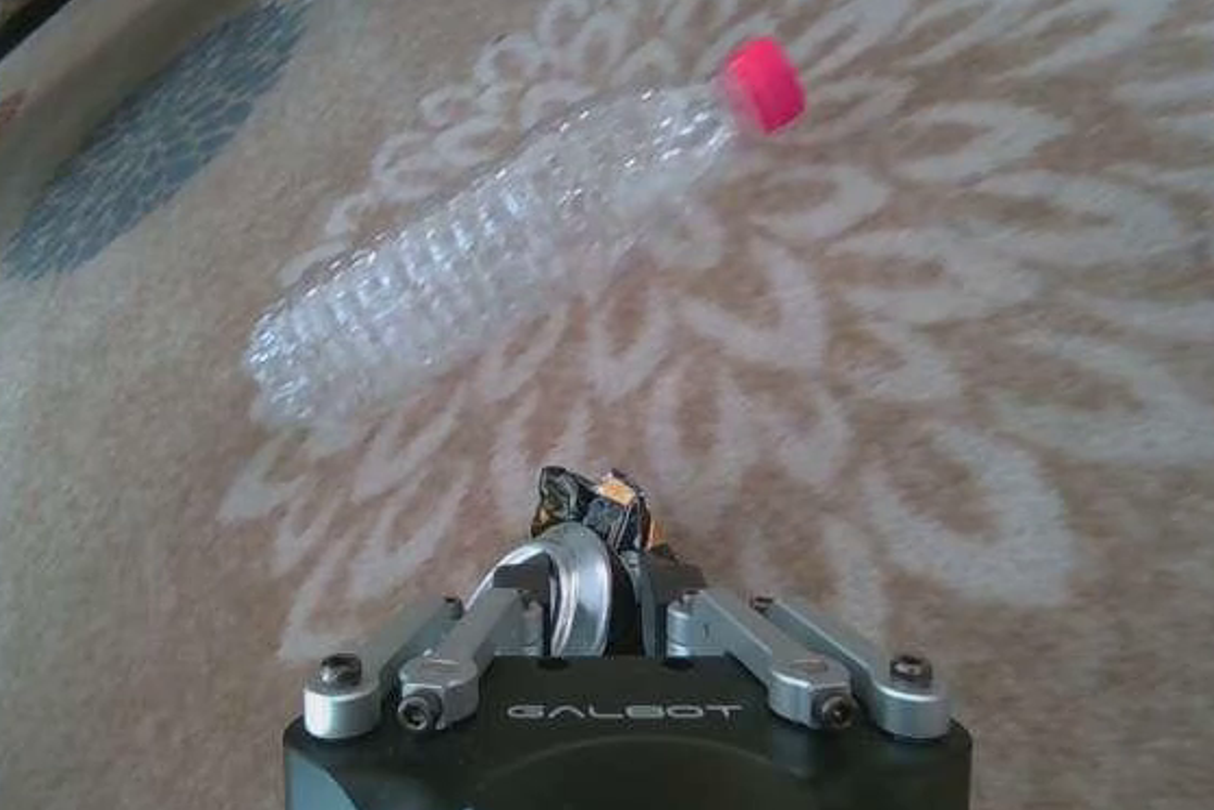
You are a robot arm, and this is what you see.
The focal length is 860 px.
Is the pink-red cap at pixel x=762, y=83's width under 0.04 m? True or false? True.
